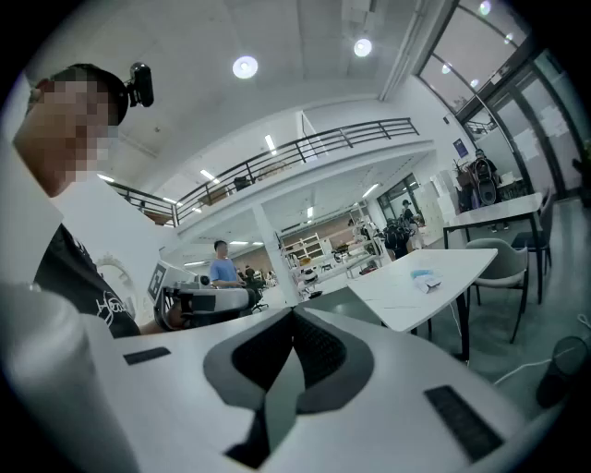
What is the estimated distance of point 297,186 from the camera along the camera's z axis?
9.369 ft

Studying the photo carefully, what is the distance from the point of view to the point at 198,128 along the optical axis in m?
2.702

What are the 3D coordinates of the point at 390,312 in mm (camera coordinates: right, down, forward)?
(378, 288, 451)

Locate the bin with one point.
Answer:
(560, 363)

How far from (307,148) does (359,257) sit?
3.043 metres

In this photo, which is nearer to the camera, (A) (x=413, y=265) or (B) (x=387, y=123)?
(A) (x=413, y=265)

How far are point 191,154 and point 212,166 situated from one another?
4.520 feet

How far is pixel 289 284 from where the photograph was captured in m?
2.754

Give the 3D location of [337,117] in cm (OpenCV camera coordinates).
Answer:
(122.9, -346.7, 313.8)

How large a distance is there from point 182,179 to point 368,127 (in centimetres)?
674.6

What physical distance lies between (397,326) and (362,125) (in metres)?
4.522

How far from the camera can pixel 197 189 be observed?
10.617ft

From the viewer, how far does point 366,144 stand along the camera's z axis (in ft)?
8.886

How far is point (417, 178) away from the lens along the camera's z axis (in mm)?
3667

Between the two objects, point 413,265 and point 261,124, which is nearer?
point 413,265

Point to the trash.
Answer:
(425, 279)

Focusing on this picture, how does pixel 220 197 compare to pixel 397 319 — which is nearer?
pixel 397 319

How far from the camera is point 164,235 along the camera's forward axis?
9.040ft

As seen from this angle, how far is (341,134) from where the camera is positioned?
9.888 feet
